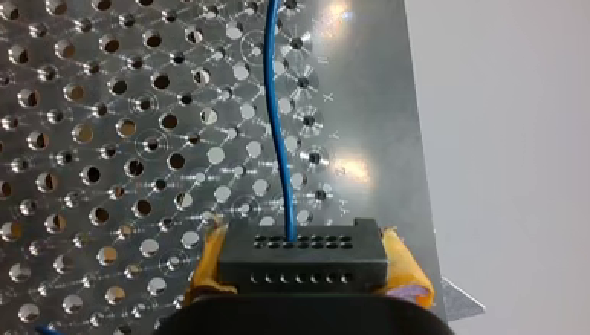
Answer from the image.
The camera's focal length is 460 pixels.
Are the camera and the black connector located at x=301, y=253 separated by more than 200 mm? no
The point at x=90, y=78 is how far from the black connector located at x=301, y=253? Reply in plain English. Straight line: 163 mm.
Depth order question: does the point at x=132, y=42 come after the point at x=473, y=234 going away from the camera? no
Need depth of the point at x=35, y=124 from the camera. Reply in plain English. That's 217 mm.
Who's closer to the camera, the point at x=89, y=78 or the point at x=249, y=268? Reply in plain English. The point at x=249, y=268 sits closer.
